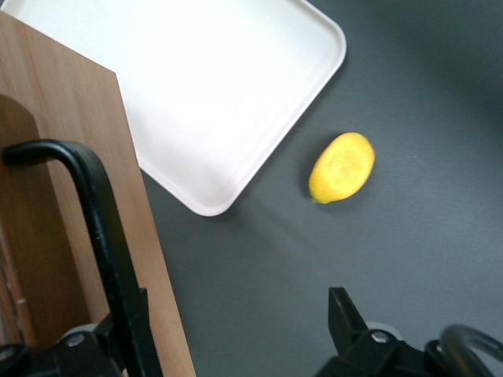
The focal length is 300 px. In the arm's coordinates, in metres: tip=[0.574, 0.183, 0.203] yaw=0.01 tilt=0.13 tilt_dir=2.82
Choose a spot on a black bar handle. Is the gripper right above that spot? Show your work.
Black bar handle: at (98, 236)
Spot straight below the gripper: (270, 217)
Gap right in the image: about -0.039 m
Gap up in the image: about 0.041 m, after correcting for the viewing angle (in raw pixels, the point is below the landing spot)
Image right, in the arm's axes = (cos(yaw), sin(yaw)) = (cos(0.01), sin(0.01)) = (1.000, 0.010)
Image up, in the arm's axes = (-sin(yaw), cos(yaw)) = (-0.010, 1.000)
Move = gap right * image right + gap up * image up = -0.039 * (1.000, 0.010) + 0.041 * (-0.010, 1.000) = (-0.039, 0.041) m
Target = tip + move = (0.574, 0.183) + (-0.039, 0.041) = (0.535, 0.224) m
Distance to move = sqrt((-0.039)^2 + 0.041^2) = 0.057 m
Lined up (within 0.02 m)? 0.057 >= 0.02, so no
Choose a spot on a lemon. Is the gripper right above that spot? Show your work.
Lemon: at (343, 166)
Spot straight below the gripper: (270, 217)
Gap right in the image: about 0.080 m
Gap up in the image: about 0.061 m
Image right, in the arm's axes = (cos(yaw), sin(yaw)) = (cos(0.01), sin(0.01)) = (1.000, 0.010)
Image up, in the arm's axes = (-sin(yaw), cos(yaw)) = (-0.010, 1.000)
Move = gap right * image right + gap up * image up = 0.080 * (1.000, 0.010) + 0.061 * (-0.010, 1.000) = (0.079, 0.062) m
Target = tip + move = (0.574, 0.183) + (0.079, 0.062) = (0.653, 0.245) m
Distance to move = sqrt(0.079^2 + 0.062^2) = 0.100 m
Lined up (within 0.02 m)? 0.100 >= 0.02, so no
